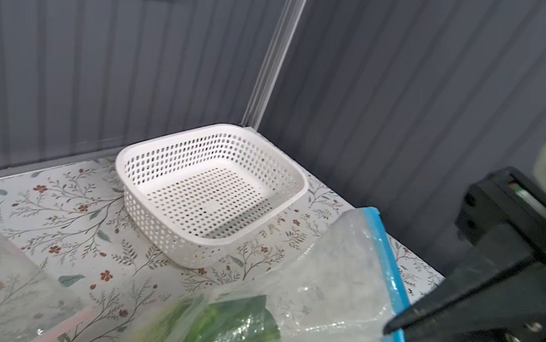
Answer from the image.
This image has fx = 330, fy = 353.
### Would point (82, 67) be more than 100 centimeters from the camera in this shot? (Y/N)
N

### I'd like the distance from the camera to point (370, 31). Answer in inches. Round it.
32 inches

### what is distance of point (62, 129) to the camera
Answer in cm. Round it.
57 centimeters

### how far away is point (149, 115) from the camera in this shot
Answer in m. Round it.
0.71 meters

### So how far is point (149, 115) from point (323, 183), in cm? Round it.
49 centimeters

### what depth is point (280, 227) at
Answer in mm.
670 millimeters

